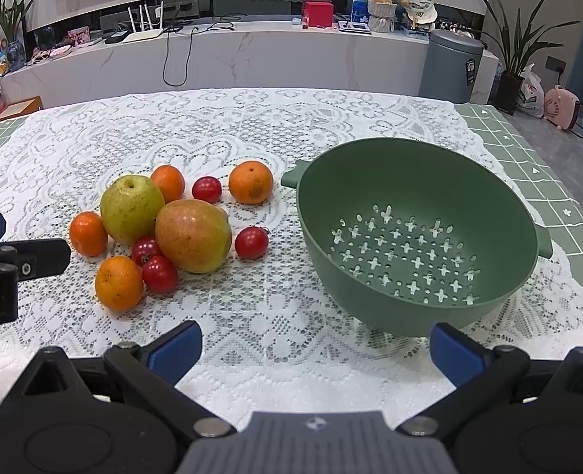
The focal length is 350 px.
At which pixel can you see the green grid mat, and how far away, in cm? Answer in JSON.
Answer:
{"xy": [558, 187], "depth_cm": 42.2}

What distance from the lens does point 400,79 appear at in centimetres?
154.6

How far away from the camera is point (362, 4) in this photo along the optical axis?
1.48 m

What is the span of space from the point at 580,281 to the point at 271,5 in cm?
184.7

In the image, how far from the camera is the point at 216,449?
0.160 feet

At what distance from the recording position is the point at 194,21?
1.56 metres

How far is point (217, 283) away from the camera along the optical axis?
304 mm

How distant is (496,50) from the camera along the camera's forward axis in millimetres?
1536

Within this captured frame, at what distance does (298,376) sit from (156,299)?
0.14m

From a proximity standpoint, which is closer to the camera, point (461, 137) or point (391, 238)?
point (391, 238)

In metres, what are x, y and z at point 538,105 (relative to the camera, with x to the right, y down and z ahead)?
(1.418, -0.774, 1.581)

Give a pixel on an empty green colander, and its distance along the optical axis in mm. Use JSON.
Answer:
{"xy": [417, 234], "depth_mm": 347}

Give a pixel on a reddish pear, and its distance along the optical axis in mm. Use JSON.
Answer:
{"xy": [193, 234], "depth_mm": 274}

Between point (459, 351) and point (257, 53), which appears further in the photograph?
point (257, 53)

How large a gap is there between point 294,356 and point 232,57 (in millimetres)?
1572

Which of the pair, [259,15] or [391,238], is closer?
[391,238]

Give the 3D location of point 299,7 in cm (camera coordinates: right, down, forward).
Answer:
(2.3, -120.3, 158.0)

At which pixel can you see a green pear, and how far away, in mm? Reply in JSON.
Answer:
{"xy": [132, 208], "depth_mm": 290}

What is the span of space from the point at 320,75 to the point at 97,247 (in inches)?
59.28

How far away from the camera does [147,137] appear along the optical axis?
0.49m

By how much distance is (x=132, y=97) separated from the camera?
614mm
